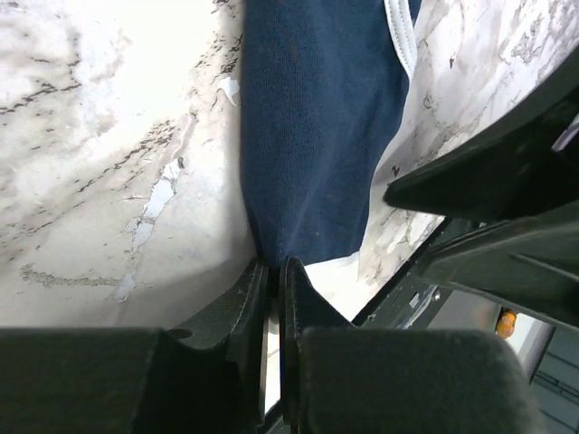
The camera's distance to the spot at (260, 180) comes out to 0.128 meters.
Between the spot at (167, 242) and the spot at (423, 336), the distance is 0.099 meters.
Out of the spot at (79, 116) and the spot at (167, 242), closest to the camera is the spot at (79, 116).
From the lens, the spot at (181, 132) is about 0.107 meters away.
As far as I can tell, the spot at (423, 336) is 0.033 meters from the camera.
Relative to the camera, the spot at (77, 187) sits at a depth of 0.091 meters.
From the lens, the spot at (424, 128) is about 0.226 meters away.
